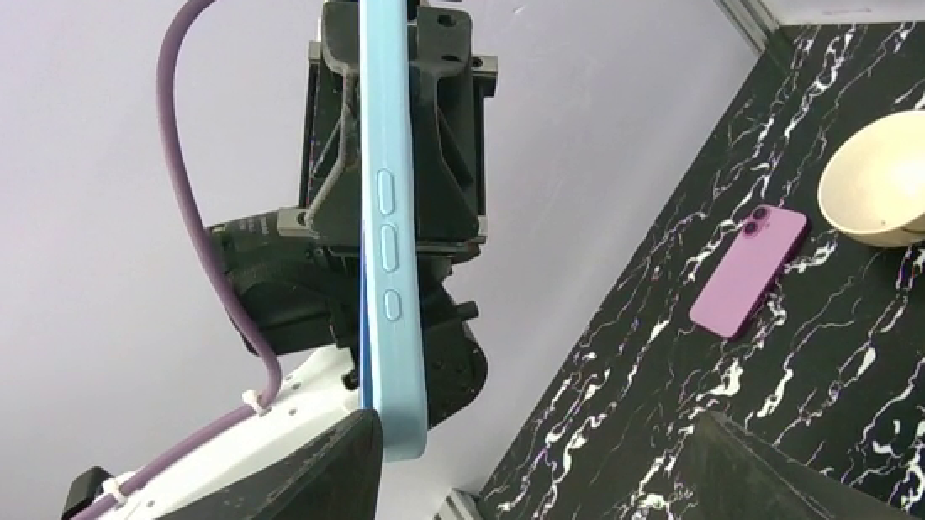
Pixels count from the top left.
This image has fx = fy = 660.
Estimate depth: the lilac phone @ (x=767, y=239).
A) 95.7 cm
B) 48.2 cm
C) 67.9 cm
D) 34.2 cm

C)

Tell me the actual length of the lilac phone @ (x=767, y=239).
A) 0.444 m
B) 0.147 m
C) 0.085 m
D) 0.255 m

B)

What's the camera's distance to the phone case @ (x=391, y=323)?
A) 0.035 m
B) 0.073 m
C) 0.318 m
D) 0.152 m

D)

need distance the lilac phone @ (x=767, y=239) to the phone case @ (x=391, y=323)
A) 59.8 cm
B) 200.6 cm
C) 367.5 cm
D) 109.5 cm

A)

